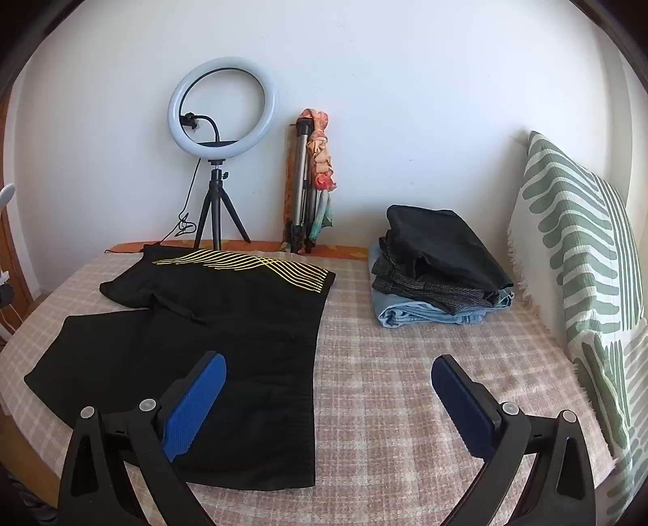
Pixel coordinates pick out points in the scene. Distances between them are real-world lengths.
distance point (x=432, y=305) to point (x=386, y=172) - 33.0cm.
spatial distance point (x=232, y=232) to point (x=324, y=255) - 25.2cm.
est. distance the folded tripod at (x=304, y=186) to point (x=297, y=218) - 6.7cm.
